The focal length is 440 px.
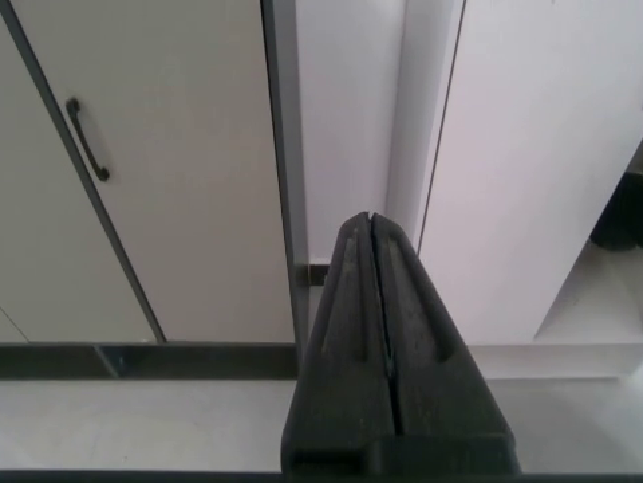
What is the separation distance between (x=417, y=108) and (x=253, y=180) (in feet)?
0.896

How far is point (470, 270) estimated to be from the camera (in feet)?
2.495

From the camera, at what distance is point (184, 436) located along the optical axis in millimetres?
943

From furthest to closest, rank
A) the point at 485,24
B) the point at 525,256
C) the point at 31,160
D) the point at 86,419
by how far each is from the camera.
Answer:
the point at 86,419, the point at 525,256, the point at 31,160, the point at 485,24

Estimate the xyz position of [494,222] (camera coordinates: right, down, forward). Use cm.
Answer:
(27.4, -3.0, 68.2)

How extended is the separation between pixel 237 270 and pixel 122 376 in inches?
19.29

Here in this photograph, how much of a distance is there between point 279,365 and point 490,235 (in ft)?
1.889

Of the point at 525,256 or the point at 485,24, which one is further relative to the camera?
the point at 525,256

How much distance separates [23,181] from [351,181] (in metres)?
0.617

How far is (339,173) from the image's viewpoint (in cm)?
98.3

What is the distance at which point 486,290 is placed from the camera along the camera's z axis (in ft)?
2.628

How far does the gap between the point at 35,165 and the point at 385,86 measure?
1.961 feet

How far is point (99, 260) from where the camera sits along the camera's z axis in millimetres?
729

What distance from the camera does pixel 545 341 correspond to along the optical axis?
3.017 ft

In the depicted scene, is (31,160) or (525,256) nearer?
(31,160)

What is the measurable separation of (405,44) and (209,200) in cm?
42.5

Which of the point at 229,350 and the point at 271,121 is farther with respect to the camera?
the point at 229,350

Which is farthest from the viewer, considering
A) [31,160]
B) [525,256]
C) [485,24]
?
[525,256]

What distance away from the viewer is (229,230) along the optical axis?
67.9 centimetres

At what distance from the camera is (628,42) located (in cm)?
48.8

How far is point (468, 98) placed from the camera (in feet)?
1.754

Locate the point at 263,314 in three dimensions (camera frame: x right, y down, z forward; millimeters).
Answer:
(-110, 140, 837)

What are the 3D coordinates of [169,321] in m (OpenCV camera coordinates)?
(-0.292, 0.154, 0.848)
